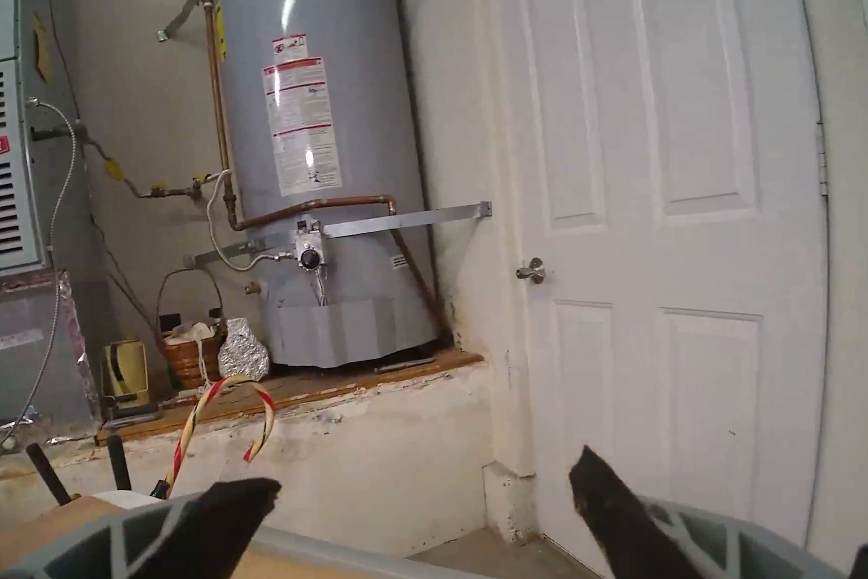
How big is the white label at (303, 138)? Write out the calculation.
Real size ≈ 38.6 cm
Edges: (291, 60), (311, 190)
Size in pixels = √((311 − 291)² + (190 − 60)²) = 132 px
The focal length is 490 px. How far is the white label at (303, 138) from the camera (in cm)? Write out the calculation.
Depth = focal length × real size / size in pixels = 490 × 38.6 / 132 = 143.3 cm
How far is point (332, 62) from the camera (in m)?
1.381
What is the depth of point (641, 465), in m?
1.092
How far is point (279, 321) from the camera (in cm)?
154.0
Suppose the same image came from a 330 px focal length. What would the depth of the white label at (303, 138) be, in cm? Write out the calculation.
Depth = focal length × real size / size in pixels = 330 × 38.6 / 132 = 96.5 cm
